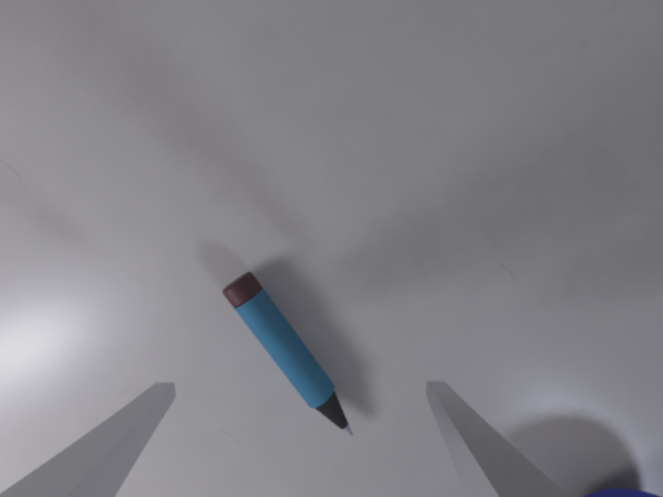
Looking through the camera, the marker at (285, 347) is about 16 cm away.
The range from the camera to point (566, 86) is 15 cm.
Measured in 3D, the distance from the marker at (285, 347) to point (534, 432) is 15 cm.
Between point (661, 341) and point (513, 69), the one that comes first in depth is point (513, 69).
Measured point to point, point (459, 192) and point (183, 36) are 15 cm apart.
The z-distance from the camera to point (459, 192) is 16 cm.
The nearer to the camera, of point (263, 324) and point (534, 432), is point (263, 324).
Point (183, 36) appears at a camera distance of 15 cm.
